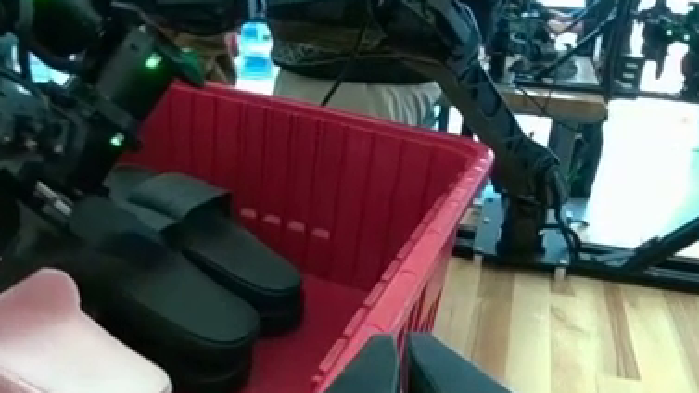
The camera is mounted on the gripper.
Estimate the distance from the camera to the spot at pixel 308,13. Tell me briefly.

About 49.2 cm from the camera.

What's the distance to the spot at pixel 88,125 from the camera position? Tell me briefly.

39.2 cm from the camera.

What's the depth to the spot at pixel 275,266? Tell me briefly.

Approximately 63.0 cm.

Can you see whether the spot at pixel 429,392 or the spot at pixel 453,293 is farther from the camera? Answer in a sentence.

The spot at pixel 453,293 is further.

